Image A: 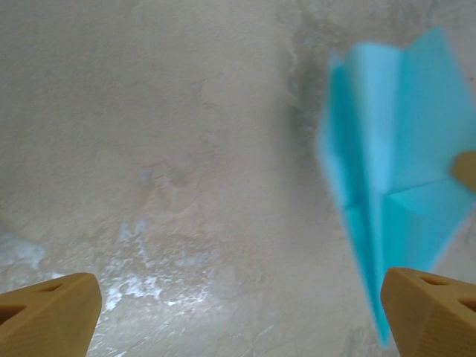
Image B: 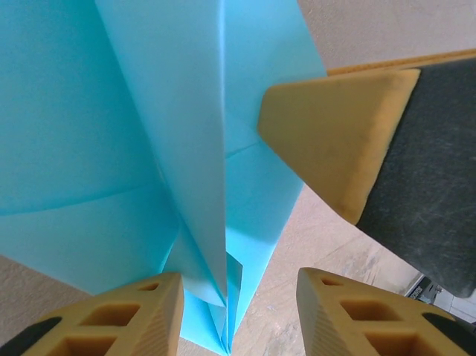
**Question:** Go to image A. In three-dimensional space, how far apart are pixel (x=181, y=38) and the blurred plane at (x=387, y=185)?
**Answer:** 15.5 cm

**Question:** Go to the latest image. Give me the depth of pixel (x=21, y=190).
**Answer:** 7.2 cm

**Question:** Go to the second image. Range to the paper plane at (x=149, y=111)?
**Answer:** 7.4 cm

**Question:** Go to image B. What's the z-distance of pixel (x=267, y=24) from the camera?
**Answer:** 7.3 cm

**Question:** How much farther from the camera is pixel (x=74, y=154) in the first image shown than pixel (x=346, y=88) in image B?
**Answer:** 7.6 cm

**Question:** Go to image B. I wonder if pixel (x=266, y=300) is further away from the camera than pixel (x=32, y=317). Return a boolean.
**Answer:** true

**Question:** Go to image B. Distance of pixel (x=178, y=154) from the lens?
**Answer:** 7.5 cm

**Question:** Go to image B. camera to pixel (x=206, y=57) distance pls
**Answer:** 6.5 cm

